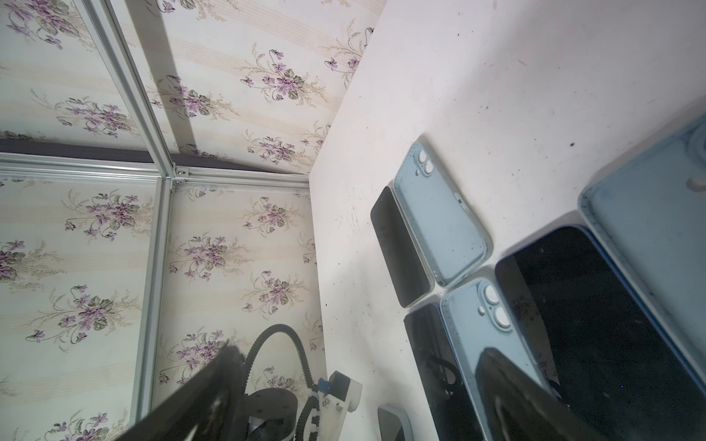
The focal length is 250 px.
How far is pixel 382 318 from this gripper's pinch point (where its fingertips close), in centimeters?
30.6

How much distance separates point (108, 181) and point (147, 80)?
298 millimetres

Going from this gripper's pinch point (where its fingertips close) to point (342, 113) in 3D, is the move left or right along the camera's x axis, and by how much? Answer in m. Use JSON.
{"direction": "left", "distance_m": 0.031}

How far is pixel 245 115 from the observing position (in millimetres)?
607

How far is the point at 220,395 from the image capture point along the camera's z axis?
0.080m

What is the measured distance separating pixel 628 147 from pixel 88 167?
937 mm

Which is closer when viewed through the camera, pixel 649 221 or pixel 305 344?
pixel 649 221

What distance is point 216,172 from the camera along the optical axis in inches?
28.18

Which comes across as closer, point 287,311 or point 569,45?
point 569,45

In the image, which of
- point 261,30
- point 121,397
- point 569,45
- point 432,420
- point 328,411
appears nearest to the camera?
point 569,45

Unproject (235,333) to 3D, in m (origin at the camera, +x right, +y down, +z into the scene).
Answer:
(-0.314, 0.278, 0.637)

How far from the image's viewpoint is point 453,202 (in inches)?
9.96

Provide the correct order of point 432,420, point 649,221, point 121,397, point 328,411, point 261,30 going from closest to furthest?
point 649,221 → point 432,420 → point 328,411 → point 261,30 → point 121,397

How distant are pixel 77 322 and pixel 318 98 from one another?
690 mm

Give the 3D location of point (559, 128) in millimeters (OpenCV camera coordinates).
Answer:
(138, -57, 169)

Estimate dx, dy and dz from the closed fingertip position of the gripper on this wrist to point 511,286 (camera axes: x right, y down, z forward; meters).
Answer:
(0.119, -0.001, 0.096)

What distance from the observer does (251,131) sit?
65.5 cm

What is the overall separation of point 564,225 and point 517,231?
0.037 metres

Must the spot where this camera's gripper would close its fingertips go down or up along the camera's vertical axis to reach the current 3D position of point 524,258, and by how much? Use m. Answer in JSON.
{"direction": "up", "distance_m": 0.023}

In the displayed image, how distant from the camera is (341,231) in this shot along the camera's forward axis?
540 mm

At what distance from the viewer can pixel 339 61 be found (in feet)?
1.593

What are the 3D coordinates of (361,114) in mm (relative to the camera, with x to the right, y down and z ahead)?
(7, -176, 451)

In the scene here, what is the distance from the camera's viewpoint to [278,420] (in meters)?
0.251

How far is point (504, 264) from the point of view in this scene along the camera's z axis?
0.195 metres

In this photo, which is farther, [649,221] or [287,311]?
[287,311]

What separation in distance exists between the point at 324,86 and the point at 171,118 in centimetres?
39.1

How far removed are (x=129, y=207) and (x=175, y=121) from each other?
0.782 feet
